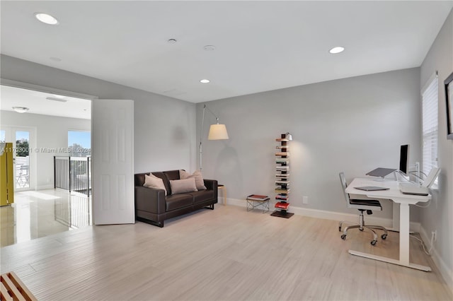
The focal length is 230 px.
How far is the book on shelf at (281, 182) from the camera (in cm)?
453.1
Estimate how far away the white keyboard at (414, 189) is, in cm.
240.8
